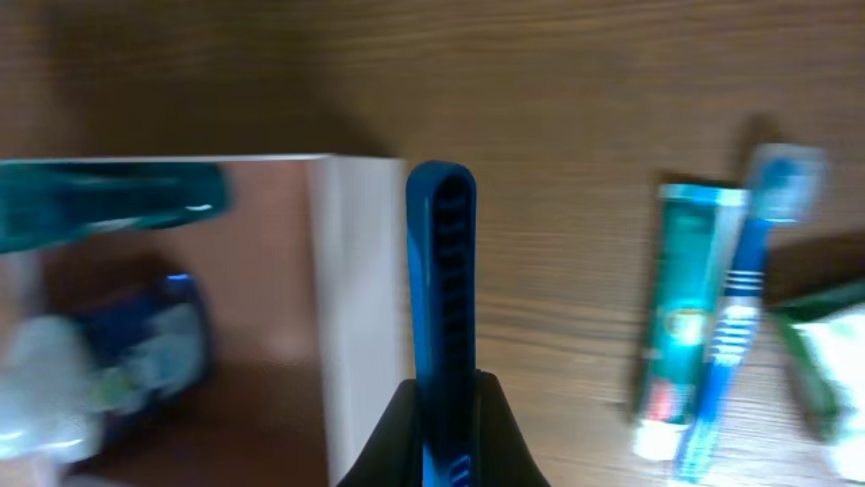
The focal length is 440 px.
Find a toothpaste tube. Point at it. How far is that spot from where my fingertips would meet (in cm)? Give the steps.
Where the fingertips would meet: pixel (427, 403), depth: about 9.5 cm
Toothpaste tube: pixel (700, 209), depth: about 21.4 cm
Ahead = object depth - fingertip depth = 21.4 - 9.5 = 11.9 cm
Right of the fingertips: about 13.4 cm
Down from the fingertips: about -5.1 cm
Distance = sqrt(ahead^2 + right^2 + down^2) = sqrt(11.9^2 + 13.4^2 + (-5.1)^2) = 18.6 cm
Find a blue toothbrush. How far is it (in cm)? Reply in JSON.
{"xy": [788, 167], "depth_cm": 20.2}
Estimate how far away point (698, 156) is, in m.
0.221
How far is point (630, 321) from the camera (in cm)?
24.1
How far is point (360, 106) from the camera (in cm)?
26.2
